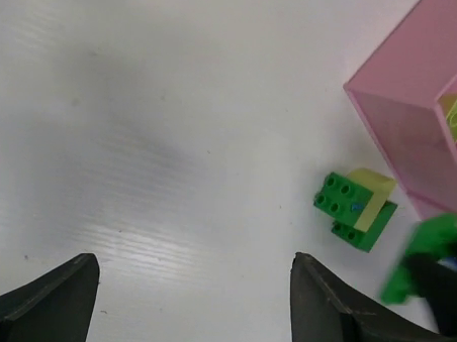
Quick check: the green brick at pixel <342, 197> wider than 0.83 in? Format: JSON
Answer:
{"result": true}
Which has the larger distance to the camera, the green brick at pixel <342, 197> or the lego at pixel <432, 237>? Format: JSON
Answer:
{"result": "green brick"}
